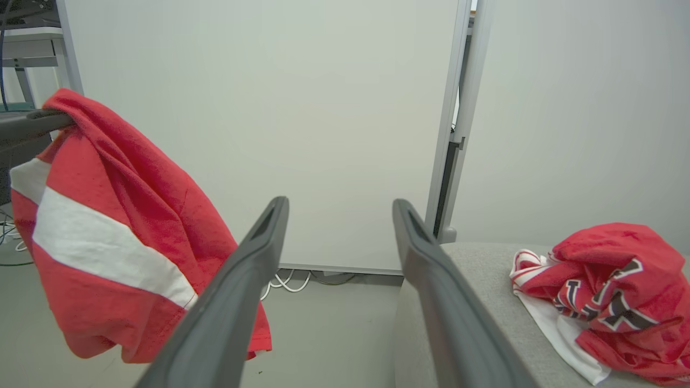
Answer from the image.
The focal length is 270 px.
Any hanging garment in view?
yes

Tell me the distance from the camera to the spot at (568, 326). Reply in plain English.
I'd say 26.8cm.

